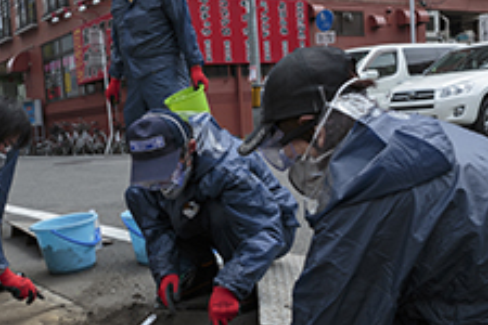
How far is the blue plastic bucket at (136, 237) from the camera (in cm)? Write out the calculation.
Endpoints: (126, 210), (145, 265)
Actual span ~ 39.6 cm
Apparent span = sqrt((145 - 126)**2 + (265 - 210)**2) = 58 px
Focal length ~ 650 px
Depth = focal length * actual span / apparent span = 650 * 39.6 / 58 = 443.8 cm
